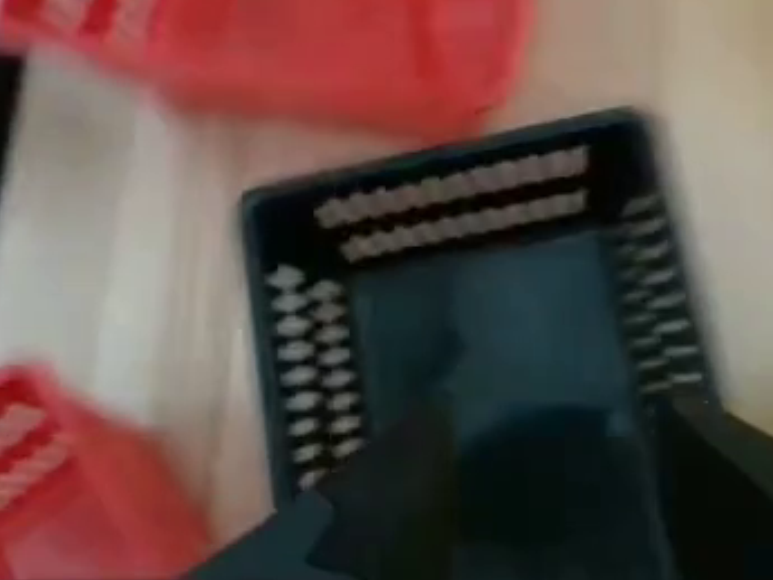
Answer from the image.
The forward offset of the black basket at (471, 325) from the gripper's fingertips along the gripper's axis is 11.8 cm.
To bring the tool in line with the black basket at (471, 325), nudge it left.
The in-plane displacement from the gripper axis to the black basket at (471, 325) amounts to 1.7 cm to the left and 3.2 cm down.
